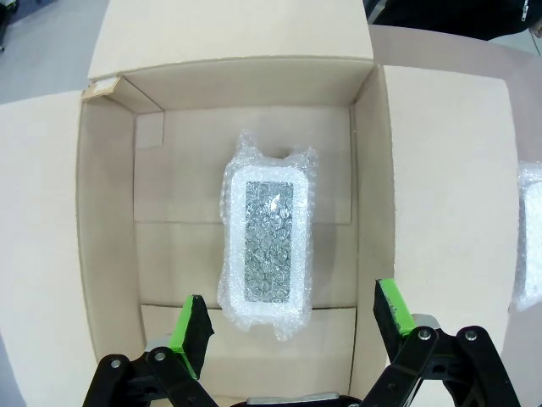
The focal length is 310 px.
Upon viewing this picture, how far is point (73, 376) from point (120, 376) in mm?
231

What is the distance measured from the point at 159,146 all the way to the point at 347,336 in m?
0.294

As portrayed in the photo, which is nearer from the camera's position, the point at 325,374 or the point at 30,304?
the point at 30,304

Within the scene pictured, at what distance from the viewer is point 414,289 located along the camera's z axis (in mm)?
206

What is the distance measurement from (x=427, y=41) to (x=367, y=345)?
0.351 m

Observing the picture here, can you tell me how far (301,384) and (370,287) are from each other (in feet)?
0.509

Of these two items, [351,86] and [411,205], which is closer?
[411,205]

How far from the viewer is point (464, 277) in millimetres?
202

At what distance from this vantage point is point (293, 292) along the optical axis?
267 millimetres

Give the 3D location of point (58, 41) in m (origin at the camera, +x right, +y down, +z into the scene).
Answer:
(-1.170, -0.914, 1.221)

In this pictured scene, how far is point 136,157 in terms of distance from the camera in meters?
0.322

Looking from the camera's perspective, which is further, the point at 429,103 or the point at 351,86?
the point at 351,86

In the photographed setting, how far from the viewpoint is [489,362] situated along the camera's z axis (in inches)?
2.69

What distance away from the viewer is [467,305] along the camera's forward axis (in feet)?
0.662

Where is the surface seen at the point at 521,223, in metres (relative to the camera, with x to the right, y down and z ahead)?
(0.280, 0.018, 0.260)

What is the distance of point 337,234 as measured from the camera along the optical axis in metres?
0.311

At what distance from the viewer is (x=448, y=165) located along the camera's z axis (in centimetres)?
20.1

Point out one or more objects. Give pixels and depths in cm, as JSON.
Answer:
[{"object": "cardboard box", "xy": [110, 212], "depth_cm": 27.4}]
